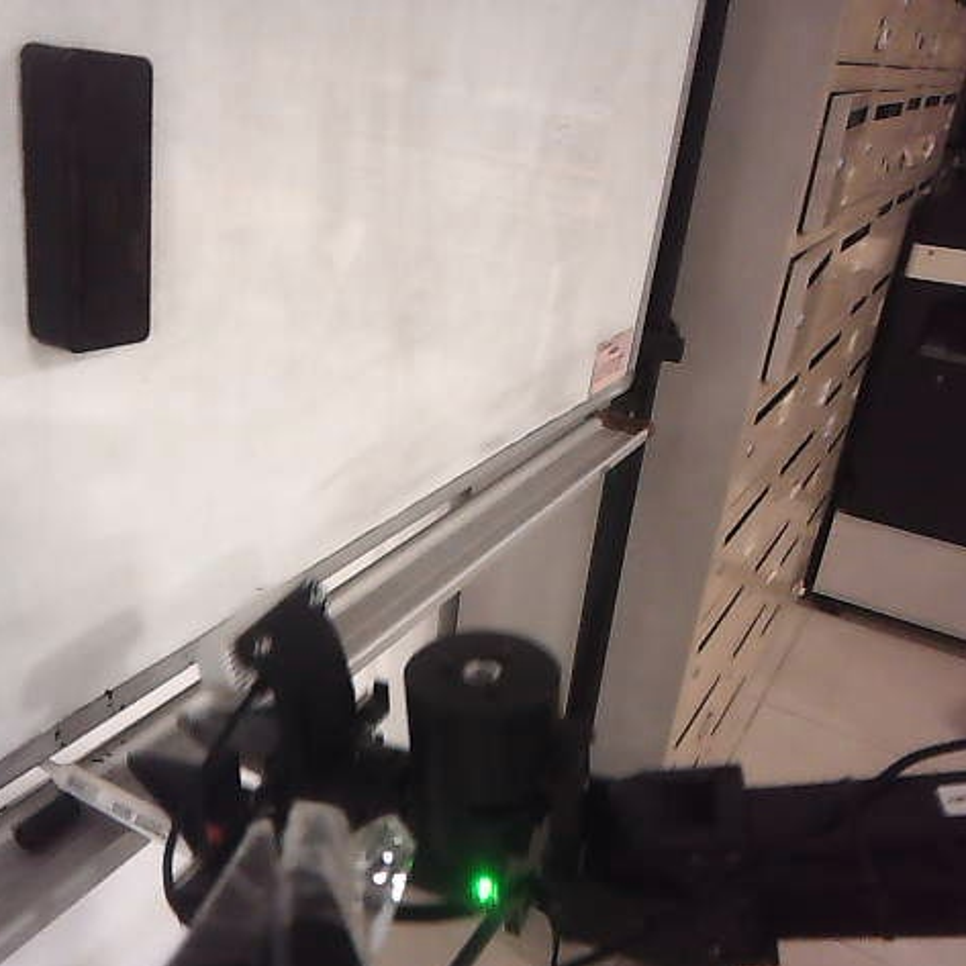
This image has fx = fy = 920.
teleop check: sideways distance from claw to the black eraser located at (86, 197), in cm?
left: 11.2 cm
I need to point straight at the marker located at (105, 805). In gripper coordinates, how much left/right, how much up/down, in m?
left: 0.132 m, down: 0.305 m
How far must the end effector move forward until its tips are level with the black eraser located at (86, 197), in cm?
approx. 33.8 cm
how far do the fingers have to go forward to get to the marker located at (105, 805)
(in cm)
approx. 28.6 cm
